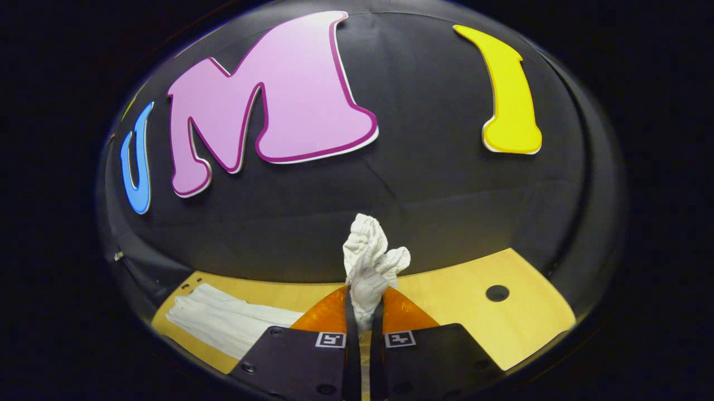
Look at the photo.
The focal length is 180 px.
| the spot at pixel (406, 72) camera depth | 177mm |
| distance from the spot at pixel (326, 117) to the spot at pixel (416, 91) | 136mm |
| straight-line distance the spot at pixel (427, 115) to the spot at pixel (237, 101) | 292mm |
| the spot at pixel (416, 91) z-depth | 193mm |
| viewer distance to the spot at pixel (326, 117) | 214mm |
